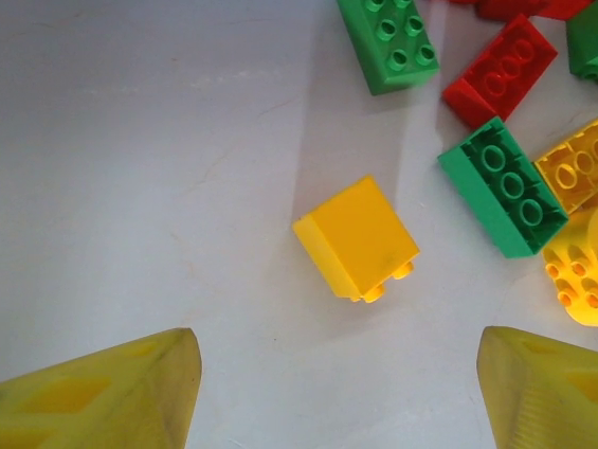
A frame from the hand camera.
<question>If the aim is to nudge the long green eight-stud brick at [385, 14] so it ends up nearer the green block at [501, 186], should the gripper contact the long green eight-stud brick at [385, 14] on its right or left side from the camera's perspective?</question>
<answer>Left</answer>
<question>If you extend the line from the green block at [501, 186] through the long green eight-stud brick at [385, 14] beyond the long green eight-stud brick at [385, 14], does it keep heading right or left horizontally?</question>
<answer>Left</answer>
